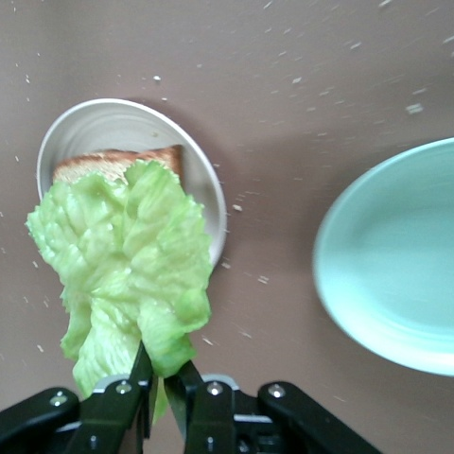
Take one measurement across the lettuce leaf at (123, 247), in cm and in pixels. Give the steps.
Physical span ~ 8.6 cm
Edges: (104, 177), (157, 374)
Span in the image = sqrt((157 - 104)**2 + (374 - 177)**2) = 204 px
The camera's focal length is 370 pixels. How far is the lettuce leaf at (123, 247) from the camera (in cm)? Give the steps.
Depth = focal length * physical span / span in the image = 370 * 8.6 / 204 = 15.6 cm
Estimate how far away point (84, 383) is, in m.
0.164
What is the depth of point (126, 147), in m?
0.336
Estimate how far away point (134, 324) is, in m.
0.154
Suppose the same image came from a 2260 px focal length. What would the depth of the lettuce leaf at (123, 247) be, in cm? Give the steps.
Depth = focal length * physical span / span in the image = 2260 * 8.6 / 204 = 95.3 cm
